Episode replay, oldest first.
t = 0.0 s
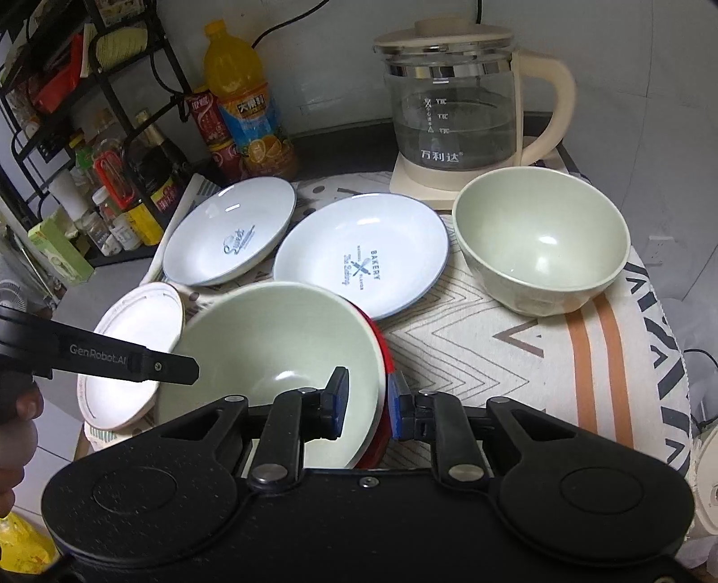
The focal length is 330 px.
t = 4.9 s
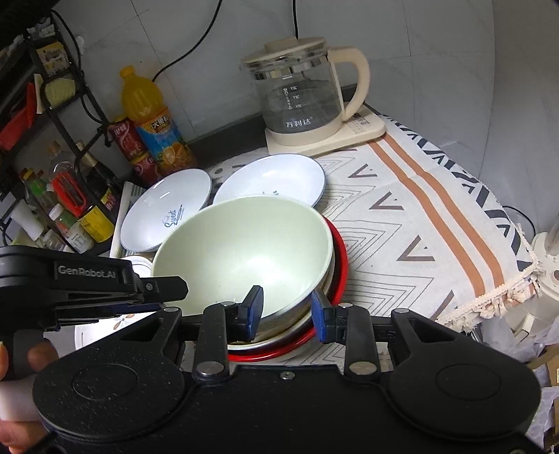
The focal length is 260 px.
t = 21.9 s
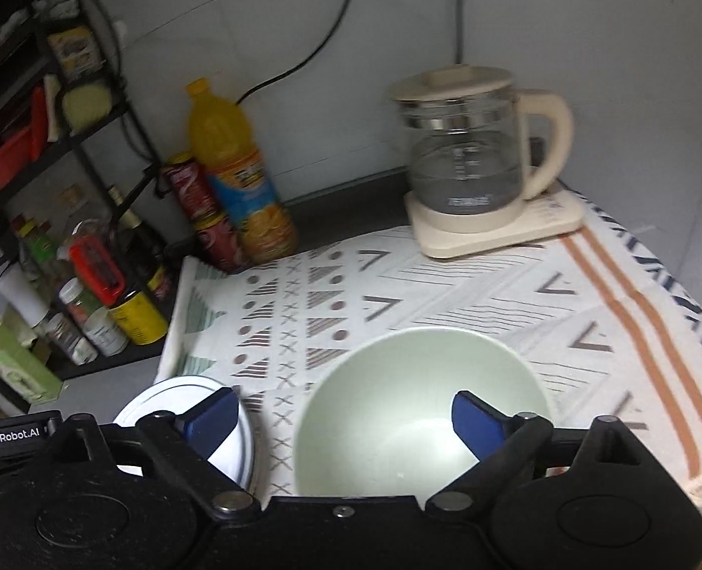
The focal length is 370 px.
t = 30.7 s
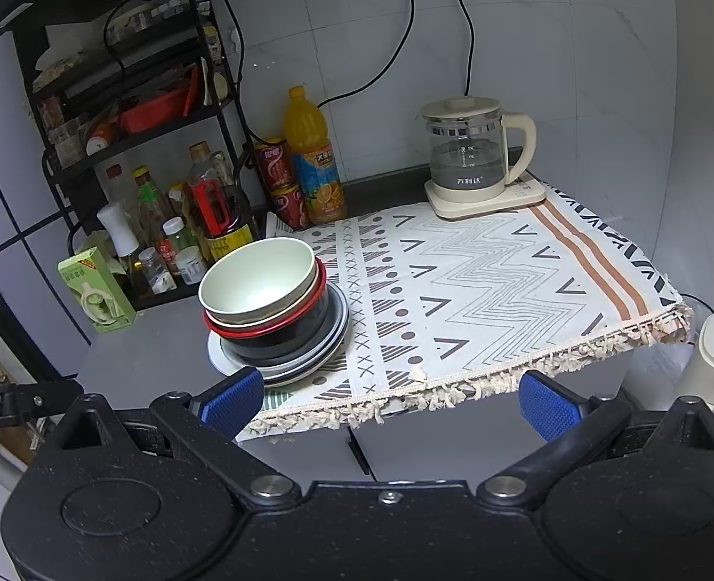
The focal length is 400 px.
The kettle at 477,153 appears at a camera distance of 641 mm.
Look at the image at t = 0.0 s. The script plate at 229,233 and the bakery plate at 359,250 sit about 208 mm from each other.
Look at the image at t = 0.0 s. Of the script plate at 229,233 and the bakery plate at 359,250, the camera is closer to the bakery plate.
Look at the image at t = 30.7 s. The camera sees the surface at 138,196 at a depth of 712 mm.
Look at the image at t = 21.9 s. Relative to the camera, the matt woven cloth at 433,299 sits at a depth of 399 mm.
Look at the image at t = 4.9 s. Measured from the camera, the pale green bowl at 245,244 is 243 mm away.
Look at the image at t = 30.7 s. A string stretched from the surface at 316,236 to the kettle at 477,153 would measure 341 mm.
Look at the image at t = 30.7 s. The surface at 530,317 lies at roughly 486 mm from the camera.
